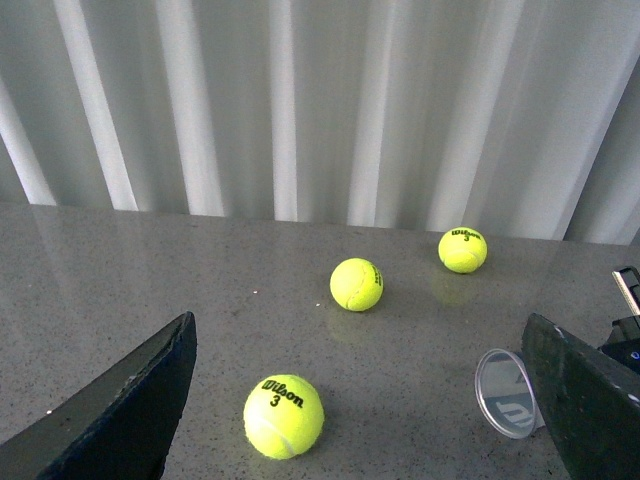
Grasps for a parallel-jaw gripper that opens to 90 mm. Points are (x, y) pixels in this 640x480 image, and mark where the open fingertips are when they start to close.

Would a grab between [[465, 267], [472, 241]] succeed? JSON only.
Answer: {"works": true}

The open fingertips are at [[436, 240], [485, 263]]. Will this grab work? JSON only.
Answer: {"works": true}

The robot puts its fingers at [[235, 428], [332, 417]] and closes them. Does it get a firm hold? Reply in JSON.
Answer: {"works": true}

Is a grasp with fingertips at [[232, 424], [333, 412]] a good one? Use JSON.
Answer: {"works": true}

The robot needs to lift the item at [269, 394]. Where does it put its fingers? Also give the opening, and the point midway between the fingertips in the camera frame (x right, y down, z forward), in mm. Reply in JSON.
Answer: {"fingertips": [[231, 420], [336, 418]], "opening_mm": 89, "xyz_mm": [-30, 148, 339]}

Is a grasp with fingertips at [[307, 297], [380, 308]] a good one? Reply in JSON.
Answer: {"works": false, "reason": "slips"}

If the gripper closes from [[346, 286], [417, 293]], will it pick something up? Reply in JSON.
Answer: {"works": false, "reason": "finger_hits_object"}

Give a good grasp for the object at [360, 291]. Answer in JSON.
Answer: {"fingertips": [[327, 274], [384, 302]]}

